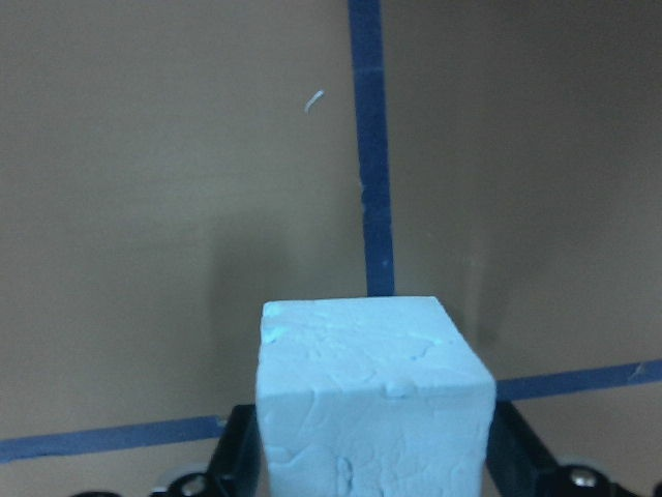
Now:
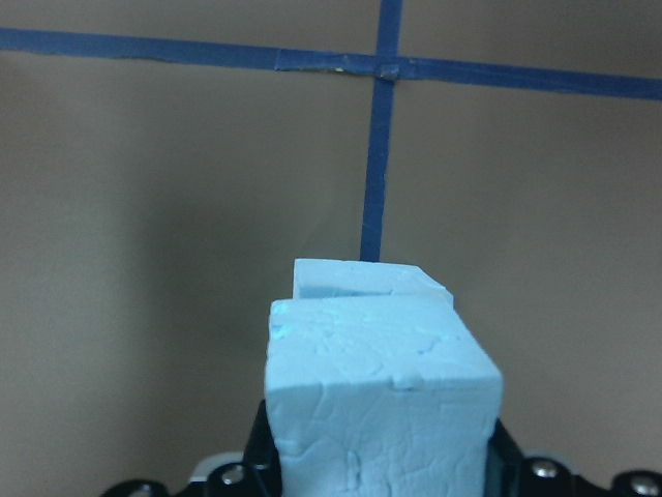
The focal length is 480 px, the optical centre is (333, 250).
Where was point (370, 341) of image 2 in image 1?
moved
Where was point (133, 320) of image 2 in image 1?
out of view
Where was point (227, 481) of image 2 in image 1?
on the gripper
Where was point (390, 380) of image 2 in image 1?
moved
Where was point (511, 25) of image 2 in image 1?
out of view
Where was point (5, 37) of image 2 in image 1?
out of view
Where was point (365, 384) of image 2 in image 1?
moved
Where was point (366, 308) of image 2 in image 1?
moved
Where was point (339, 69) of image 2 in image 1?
out of view
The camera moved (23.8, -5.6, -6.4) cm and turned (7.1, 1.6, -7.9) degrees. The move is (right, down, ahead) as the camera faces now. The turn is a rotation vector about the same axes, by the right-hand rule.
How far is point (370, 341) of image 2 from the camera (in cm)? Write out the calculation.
Match in image 1: it moved, so can't triangulate
Estimated depth ≈ 13.9 cm
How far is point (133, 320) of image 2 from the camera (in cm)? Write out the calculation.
Match in image 1: out of view, so can't triangulate
Estimated depth ≈ 23.3 cm
